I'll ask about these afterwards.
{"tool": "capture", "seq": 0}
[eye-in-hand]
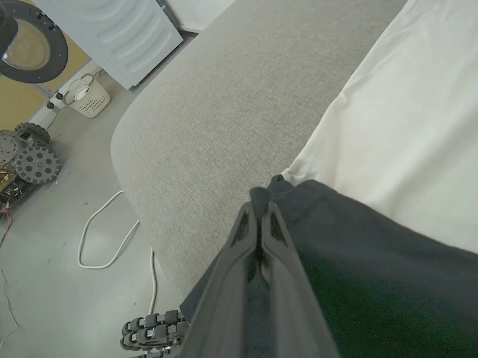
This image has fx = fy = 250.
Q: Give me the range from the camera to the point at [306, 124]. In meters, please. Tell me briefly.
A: Approximately 0.199 m.
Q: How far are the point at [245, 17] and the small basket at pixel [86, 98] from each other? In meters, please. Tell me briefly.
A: Somewhere around 1.625 m.
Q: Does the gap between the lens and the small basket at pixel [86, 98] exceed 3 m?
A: no
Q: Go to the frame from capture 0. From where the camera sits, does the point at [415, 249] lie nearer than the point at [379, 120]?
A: yes
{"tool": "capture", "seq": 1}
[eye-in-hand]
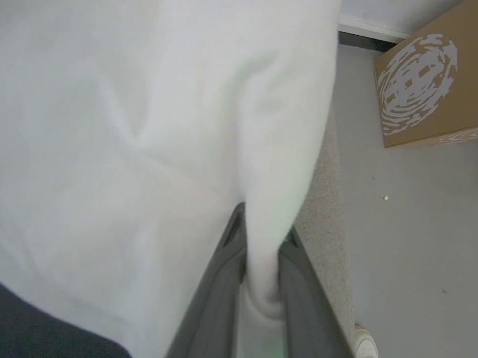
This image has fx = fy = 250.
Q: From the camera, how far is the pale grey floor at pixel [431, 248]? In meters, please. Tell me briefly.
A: Around 0.624 m.
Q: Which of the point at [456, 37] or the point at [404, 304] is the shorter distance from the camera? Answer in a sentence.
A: That's the point at [456, 37].
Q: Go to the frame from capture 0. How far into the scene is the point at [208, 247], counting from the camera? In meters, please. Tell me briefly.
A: About 0.196 m.
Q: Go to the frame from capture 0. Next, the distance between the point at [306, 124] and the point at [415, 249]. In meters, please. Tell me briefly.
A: 0.119 m or so.
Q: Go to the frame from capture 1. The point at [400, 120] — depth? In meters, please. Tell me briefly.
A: About 0.571 m.
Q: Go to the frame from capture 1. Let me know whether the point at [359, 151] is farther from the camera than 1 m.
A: no
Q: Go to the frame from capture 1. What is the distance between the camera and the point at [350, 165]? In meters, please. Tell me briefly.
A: Looks like 0.587 m.
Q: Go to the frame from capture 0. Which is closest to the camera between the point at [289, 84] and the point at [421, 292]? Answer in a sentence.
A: The point at [421, 292] is nearer the lens.
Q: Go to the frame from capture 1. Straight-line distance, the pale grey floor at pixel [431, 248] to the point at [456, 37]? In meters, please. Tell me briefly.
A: Close to 0.517 m.
